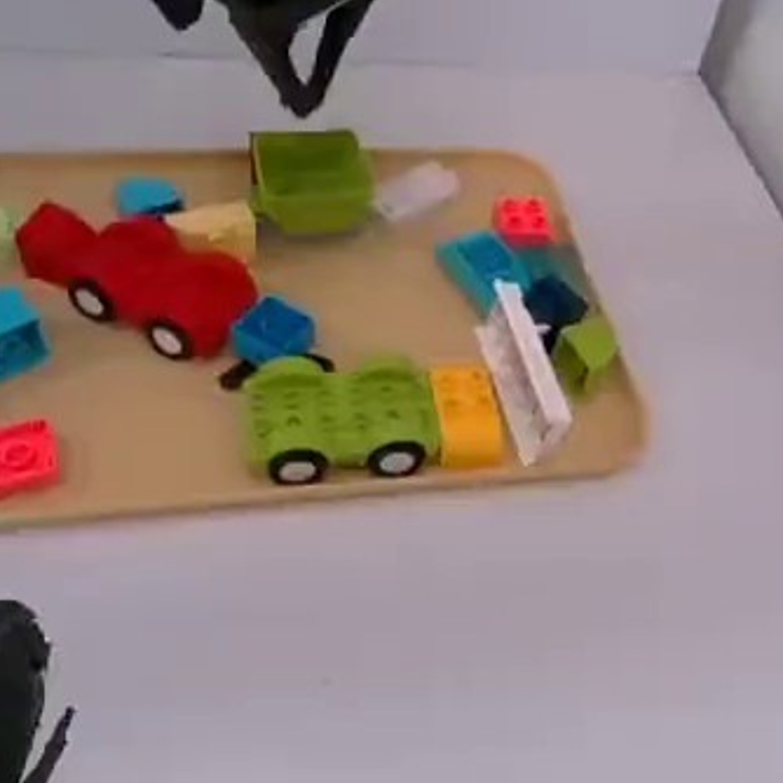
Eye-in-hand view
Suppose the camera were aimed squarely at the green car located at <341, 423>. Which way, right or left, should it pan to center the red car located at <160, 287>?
left
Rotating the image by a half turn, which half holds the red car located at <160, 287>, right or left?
right
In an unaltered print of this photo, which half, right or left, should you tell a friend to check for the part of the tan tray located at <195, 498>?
left
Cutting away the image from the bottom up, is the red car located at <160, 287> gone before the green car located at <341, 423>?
no
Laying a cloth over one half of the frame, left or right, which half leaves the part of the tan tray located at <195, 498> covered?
left
